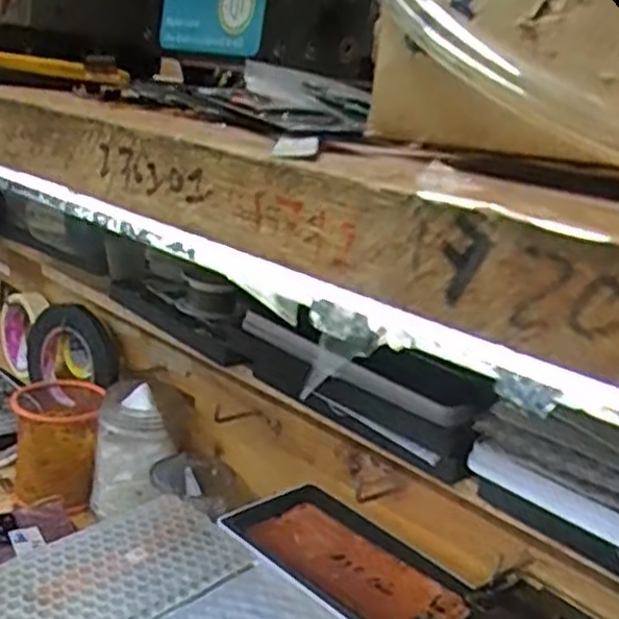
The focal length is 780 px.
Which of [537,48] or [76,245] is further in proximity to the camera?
[76,245]

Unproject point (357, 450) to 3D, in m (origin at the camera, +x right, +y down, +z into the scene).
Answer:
(0.036, 0.105, 0.583)

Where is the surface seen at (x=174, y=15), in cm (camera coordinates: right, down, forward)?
(-5.3, -11.6, 30.6)

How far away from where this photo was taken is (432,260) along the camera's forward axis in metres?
0.111

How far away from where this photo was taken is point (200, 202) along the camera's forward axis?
0.146 meters

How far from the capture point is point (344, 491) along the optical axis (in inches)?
22.96

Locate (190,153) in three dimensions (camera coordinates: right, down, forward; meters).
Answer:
(-0.022, -0.029, 0.144)

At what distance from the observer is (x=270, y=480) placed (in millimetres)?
666

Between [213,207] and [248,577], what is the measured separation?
37.0 cm

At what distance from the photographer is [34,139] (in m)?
0.186

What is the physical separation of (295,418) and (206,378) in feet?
0.350

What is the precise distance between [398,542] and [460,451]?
0.150 m

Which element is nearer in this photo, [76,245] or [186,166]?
[186,166]

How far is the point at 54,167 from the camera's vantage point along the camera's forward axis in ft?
0.583

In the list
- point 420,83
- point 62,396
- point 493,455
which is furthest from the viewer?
point 62,396

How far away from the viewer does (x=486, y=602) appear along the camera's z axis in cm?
44.9

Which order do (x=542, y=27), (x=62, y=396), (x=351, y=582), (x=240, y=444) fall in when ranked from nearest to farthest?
(x=542, y=27) → (x=351, y=582) → (x=240, y=444) → (x=62, y=396)

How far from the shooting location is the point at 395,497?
1.813 feet

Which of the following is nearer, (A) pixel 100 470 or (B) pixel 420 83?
(B) pixel 420 83

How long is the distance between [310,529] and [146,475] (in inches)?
7.39

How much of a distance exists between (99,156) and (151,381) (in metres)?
0.580

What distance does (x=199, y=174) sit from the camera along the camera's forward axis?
144mm

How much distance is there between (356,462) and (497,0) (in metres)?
0.481
